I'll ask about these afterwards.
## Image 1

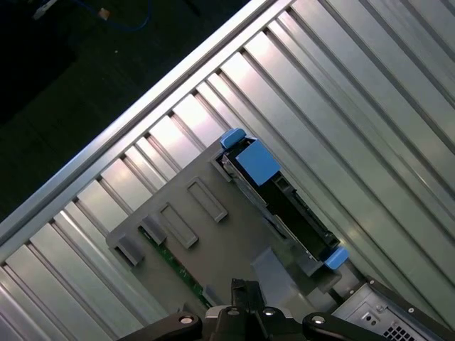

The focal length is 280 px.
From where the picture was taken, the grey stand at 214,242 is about 33.7 cm away.
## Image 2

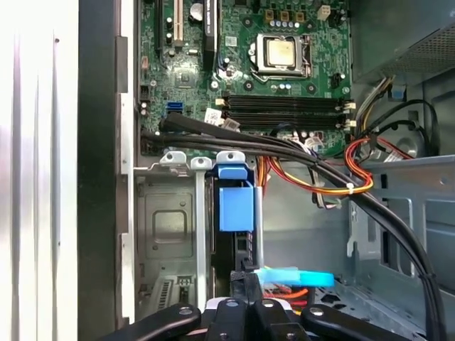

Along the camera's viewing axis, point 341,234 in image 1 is 35.0 cm out.
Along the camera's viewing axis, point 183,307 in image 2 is 10.5 cm out.
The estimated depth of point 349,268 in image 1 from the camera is 35.2 cm.
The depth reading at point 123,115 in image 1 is 34.5 cm.
